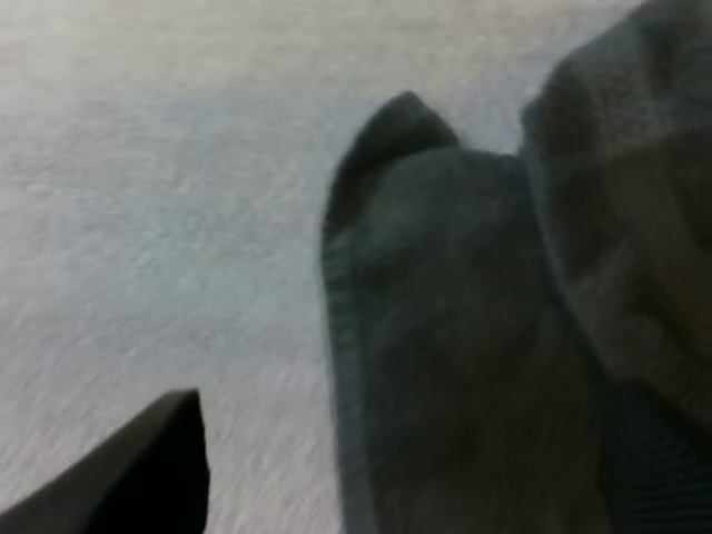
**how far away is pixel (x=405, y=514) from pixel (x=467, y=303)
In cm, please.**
8.9 cm.

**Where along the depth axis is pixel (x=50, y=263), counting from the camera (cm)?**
34.6 cm.

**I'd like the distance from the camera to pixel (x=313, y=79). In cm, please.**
36.6 cm.

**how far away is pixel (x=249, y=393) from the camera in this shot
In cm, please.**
30.2 cm.

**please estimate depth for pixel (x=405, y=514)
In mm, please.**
269 mm.

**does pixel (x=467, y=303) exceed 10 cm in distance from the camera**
Yes.

